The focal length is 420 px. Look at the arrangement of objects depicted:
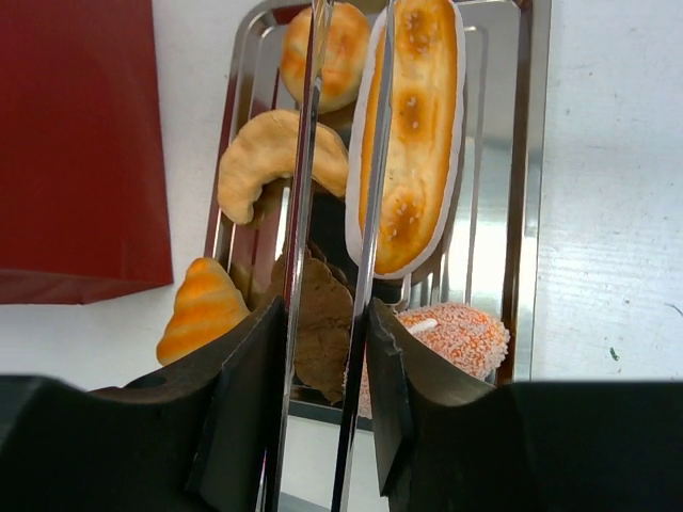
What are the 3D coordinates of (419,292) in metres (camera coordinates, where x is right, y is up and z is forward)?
(0.057, -0.022, 0.306)

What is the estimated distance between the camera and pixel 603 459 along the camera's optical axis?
0.031 meters

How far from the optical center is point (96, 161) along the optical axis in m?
0.308

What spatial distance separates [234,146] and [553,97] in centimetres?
23.8

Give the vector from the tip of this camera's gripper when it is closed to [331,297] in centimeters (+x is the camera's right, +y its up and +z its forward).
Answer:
(-0.1, -0.7, 13.6)

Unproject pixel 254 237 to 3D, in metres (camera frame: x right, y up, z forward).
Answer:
(-0.074, 0.021, 0.355)

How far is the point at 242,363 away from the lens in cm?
9.1

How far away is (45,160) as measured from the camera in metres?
0.265

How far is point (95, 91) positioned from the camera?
12.45 inches

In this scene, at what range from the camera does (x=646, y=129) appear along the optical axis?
273 mm

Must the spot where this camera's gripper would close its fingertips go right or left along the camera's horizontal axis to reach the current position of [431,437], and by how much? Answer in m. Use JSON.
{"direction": "right", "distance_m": 0.017}

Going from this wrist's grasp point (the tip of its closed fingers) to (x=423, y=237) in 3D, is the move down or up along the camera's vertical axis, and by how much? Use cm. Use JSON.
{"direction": "up", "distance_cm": 3.2}

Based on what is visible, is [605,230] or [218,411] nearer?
[218,411]

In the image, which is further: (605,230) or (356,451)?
(356,451)

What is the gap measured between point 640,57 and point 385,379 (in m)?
0.317

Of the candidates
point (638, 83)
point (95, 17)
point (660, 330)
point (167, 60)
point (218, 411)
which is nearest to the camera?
point (218, 411)

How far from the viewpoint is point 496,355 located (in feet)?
0.837

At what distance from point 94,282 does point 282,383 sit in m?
0.243

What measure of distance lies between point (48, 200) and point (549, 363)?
342 mm

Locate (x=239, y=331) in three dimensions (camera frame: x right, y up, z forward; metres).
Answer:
(-0.027, -0.018, 0.110)

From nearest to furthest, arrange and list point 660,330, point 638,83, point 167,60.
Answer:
point 660,330
point 638,83
point 167,60

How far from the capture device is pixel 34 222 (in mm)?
255

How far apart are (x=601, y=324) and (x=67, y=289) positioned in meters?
0.386

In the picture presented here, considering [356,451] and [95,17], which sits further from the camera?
[95,17]

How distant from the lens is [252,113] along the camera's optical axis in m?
0.371

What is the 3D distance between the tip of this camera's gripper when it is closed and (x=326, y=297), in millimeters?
134

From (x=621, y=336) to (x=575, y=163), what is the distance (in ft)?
0.387
